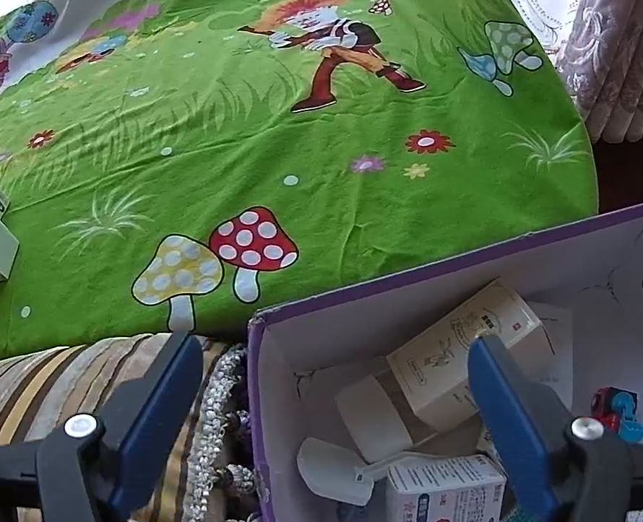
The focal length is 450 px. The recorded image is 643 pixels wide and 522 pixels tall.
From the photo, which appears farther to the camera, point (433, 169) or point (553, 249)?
point (433, 169)

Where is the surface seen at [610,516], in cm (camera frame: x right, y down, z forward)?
(4.4, 4.2, 5.0)

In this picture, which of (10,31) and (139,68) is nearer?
(139,68)

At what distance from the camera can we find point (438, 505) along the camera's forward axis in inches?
9.13

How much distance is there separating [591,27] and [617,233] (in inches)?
31.20

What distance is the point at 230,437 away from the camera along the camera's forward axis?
0.214 metres

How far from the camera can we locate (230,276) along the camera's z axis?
0.281 metres

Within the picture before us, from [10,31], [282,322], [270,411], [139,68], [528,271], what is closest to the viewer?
[270,411]

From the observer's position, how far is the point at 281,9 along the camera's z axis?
19.53 inches

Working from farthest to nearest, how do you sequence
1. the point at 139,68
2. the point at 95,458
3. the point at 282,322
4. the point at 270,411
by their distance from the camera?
1. the point at 139,68
2. the point at 282,322
3. the point at 270,411
4. the point at 95,458

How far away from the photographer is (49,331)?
0.274 metres

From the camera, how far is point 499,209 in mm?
280

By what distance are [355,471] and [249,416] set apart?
0.091 meters

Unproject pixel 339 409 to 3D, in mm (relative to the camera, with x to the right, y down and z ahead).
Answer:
(12, 106, 306)

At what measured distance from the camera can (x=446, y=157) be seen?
311 millimetres

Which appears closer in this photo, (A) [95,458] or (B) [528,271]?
(A) [95,458]

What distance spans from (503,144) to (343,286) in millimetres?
163

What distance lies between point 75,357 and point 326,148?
23.3 centimetres

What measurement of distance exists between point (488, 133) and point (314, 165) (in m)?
0.136

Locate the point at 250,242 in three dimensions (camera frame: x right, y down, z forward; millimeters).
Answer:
(-47, -12, 294)

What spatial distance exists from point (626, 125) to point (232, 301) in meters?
1.114

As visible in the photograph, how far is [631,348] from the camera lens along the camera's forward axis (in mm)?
309

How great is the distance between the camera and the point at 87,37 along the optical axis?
22.01 inches
